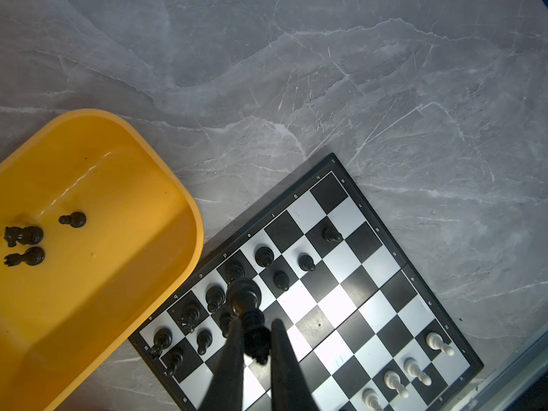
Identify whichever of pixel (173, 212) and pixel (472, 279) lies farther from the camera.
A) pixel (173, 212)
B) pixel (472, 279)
B)
